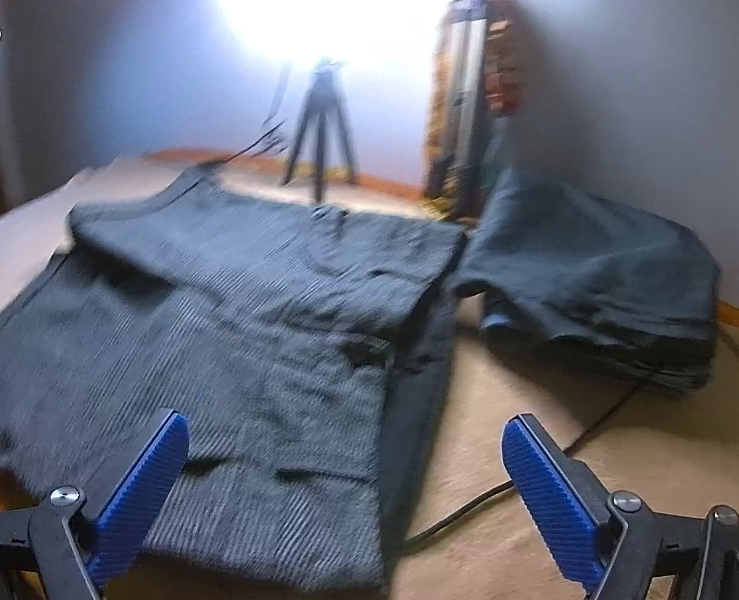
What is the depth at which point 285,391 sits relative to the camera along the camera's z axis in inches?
9.20

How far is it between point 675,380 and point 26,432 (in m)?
0.459

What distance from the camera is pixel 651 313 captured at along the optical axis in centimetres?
25.6

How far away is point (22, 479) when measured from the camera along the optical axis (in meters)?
0.146

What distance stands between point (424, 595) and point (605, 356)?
21.2cm

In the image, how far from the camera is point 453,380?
26.9 cm

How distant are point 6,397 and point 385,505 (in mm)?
247

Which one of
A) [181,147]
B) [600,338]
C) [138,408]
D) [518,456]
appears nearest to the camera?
[518,456]

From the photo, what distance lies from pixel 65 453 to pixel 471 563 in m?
0.219

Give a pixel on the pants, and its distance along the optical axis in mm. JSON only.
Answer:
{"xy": [220, 327], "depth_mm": 268}

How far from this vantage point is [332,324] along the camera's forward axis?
0.279m

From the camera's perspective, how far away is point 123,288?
29.6 centimetres

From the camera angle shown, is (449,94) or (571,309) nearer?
(571,309)

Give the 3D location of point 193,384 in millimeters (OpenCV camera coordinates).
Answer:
(-104, 51, 226)

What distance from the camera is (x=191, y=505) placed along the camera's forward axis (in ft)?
0.547

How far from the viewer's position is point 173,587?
5.40 inches

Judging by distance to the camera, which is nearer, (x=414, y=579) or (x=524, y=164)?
(x=414, y=579)

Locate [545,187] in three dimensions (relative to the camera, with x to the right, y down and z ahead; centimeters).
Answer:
(17.5, -10.9, 36.6)
